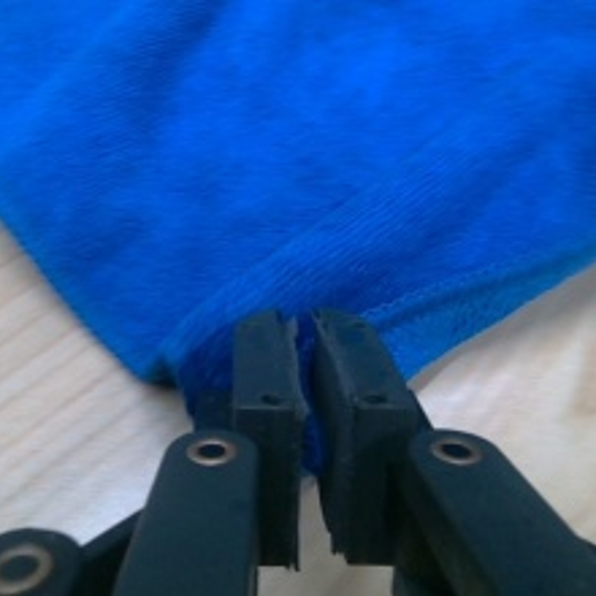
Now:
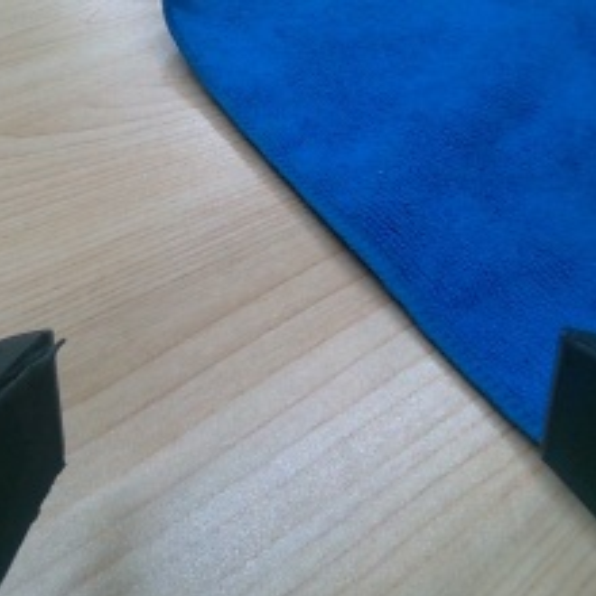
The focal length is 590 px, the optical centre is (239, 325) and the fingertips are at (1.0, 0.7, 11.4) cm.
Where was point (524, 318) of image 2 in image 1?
[161, 258]
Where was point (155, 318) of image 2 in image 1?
out of view
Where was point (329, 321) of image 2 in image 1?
out of view
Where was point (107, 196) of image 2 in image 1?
out of view
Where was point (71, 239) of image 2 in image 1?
out of view
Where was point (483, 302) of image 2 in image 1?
[122, 250]
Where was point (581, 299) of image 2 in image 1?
[222, 221]
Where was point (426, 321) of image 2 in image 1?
[61, 277]
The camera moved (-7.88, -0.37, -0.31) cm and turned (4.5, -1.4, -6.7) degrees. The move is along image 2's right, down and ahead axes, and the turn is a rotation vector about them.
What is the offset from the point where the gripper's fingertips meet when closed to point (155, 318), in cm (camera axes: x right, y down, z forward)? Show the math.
Same point in image 1: out of view, so can't triangulate
Depth ~ 15.5 cm
Right of the camera = (x - centre x) * depth / focal length = (155 - 239) * 15.5 / 590 = -2.2 cm
Down from the camera = (y - centre y) * depth / focal length = (318 - 325) * 15.5 / 590 = -0.2 cm
From the fingertips = (right, down, depth) - fingertips = (-2.2, -0.2, 15.5) - (1.0, 0.7, 11.4) = (-3.2, -0.9, 4.1) cm
Would closing now pinch that exact spot? no
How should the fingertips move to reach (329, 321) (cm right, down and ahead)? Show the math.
Same point in image 1: out of view, so can't triangulate
Depth ~ 15.6 cm
Right of the camera = (x - centre x) * depth / focal length = (329 - 239) * 15.6 / 590 = 2.4 cm
Down from the camera = (y - centre y) * depth / focal length = (321 - 325) * 15.6 / 590 = -0.1 cm
From the fingertips = (right, down, depth) - fingertips = (2.4, -0.1, 15.6) - (1.0, 0.7, 11.4) = (1.4, -0.8, 4.2) cm
Would closing now pinch that exact spot? no
